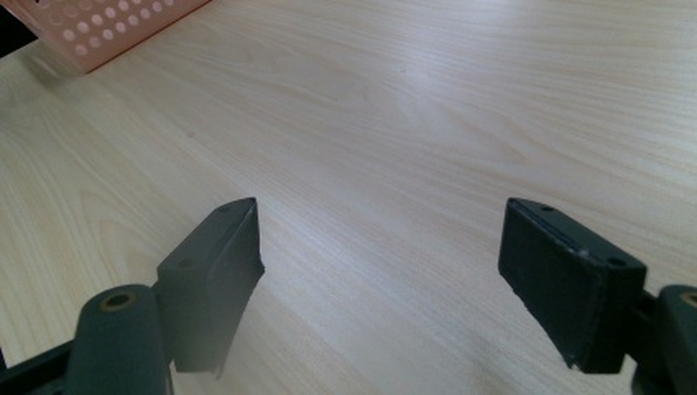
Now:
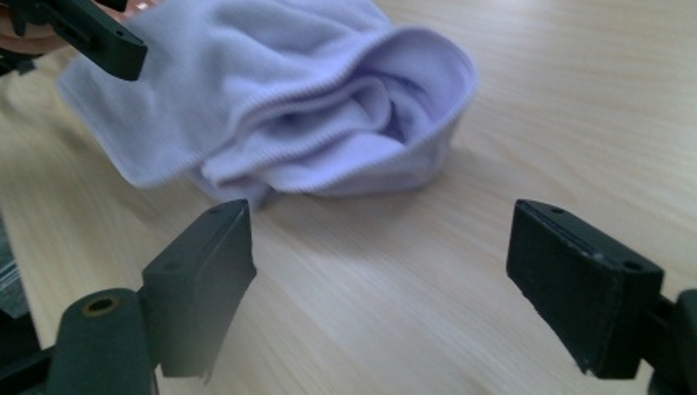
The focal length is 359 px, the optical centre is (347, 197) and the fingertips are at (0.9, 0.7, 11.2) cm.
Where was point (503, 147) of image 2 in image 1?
[457, 115]
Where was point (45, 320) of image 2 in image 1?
[9, 327]
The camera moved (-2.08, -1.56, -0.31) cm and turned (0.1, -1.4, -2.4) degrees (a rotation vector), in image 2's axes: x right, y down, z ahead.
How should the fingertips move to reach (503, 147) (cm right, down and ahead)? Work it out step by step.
Same point in image 1: (457, 115)
Lens distortion: small
Corrected for the turn = (457, 115) rotated by (-0.1, 1.4, 2.4) degrees = (470, 120)
Disparity in x = 470 - 503 = -33 px
Pixels from centre = 470 - 347 = 123 px
Depth = (focal length * move right - pixels from centre * move ahead) / disparity = (359 * (-2.08) - 123 * (-0.31)) / (-33) = (-746.72 - (-38.13)) / (-33) = -708.59 / (-33) = 21.5 cm
Right of the camera = (x - centre x) * depth / focal length = (503 - 347) * 21.5 / 359 = 9.3 cm
Down from the camera = (y - centre y) * depth / focal length = (147 - 197) * 21.5 / 359 = -3.0 cm
Offset = (right, down, depth) - fingertips = (9.3, -3.0, 21.5) - (0.9, 0.7, 11.2) = (8.4, -3.7, 10.3) cm
Between the fingers? no
